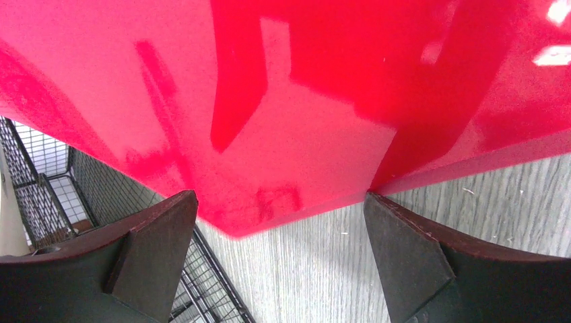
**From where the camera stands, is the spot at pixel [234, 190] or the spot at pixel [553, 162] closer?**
The spot at pixel [553, 162].

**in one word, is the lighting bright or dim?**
bright

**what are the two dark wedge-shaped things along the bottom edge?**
they're the fingers of the gripper.

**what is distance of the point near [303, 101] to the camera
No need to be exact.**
Estimated at 15 cm.

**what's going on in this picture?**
a big shiny red object fills the top of the view above a grey wood-grain surface, with two black gripper fingers at the bottom and some black wire mesh on the left.

